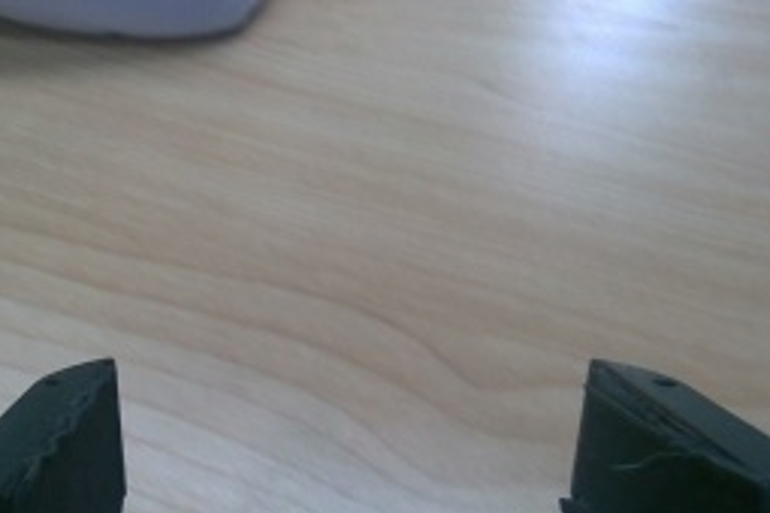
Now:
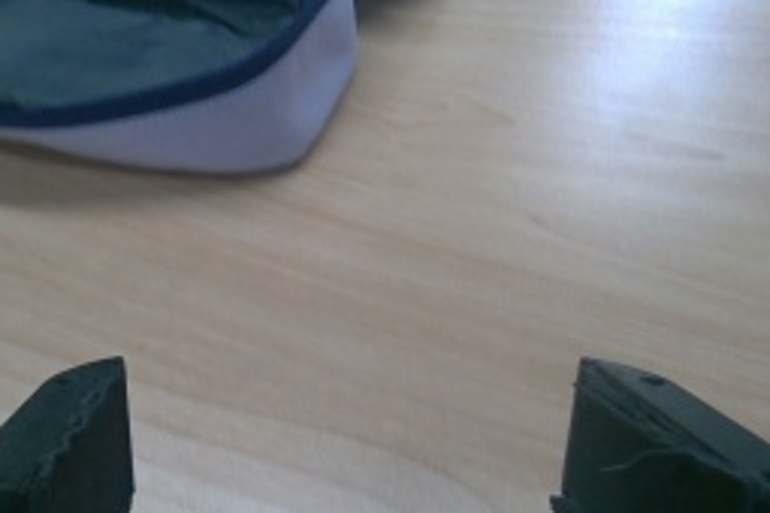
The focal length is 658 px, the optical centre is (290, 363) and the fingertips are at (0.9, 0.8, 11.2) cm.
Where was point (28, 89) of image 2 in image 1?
out of view
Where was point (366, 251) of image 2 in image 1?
[309, 114]
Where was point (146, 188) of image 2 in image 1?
[75, 56]
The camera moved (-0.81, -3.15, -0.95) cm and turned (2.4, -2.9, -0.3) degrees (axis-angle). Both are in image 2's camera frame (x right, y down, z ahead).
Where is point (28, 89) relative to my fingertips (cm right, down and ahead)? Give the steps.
In image 1: out of view, so can't triangulate
Estimated depth ≈ 26.2 cm
Right of the camera ≈ -10.5 cm
Down from the camera ≈ -11.1 cm
Offset = (right, down, depth) - fingertips = (-10.5, -11.1, 26.2) - (0.9, 0.8, 11.2) = (-11.4, -11.9, 15.0) cm
Between the fingers? no
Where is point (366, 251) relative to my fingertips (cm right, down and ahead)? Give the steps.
In image 1: (309, 114)
Lens distortion: small
Corrected for the turn = (309, 114) rotated by (-2.4, 2.9, 0.3) degrees = (343, 145)
Disparity in y = 145 - 251 = -106 px
Pixels from centre = 145 - 363 = -218 px
Depth = (focal length · move down - pixels from centre · move ahead) / disparity = (658 · (-3.15) - (-218) · (-0.95)) / (-106) = (-2072.7 - 207.1) / (-106) = -2279.8 / (-106) = 21.5 cm
Right of the camera = (x - centre x) · depth / focal length = (366 - 290) · 21.5 / 658 = 2.5 cm
Down from the camera = (y - centre y) · depth / focal length = (251 - 363) · 21.5 / 658 = -3.7 cm
Offset = (right, down, depth) - fingertips = (2.5, -3.7, 21.5) - (0.9, 0.8, 11.2) = (1.6, -4.5, 10.3) cm
Between the fingers? no
